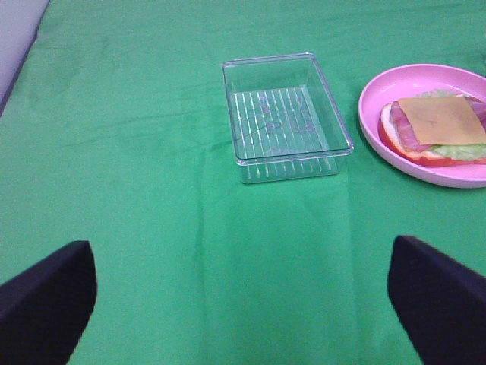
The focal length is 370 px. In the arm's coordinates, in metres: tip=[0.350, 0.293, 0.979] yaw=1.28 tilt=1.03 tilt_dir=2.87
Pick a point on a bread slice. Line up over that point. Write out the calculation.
Bread slice: at (429, 159)
Spot straight below the gripper: below the picture
Offset right in the picture ~ 0.217 m
Offset up in the picture ~ 0.228 m
Picture right, in the arm's axes = (cos(yaw), sin(yaw)) = (cos(1.28), sin(1.28)) = (0.287, 0.958)
Picture up, in the arm's axes = (-sin(yaw), cos(yaw)) = (-0.958, 0.287)
Move = offset right * picture right + offset up * picture up = 0.217 * (0.287, 0.958) + 0.228 * (-0.958, 0.287) = (-0.156, 0.273) m
New position = tip + move = (0.350, 0.293) + (-0.156, 0.273) = (0.194, 0.566) m
Length of the move = sqrt((-0.156)**2 + 0.273**2) = 0.314 m
Lined up to begin with (within 0.02 m)? 0.314 >= 0.02, so no
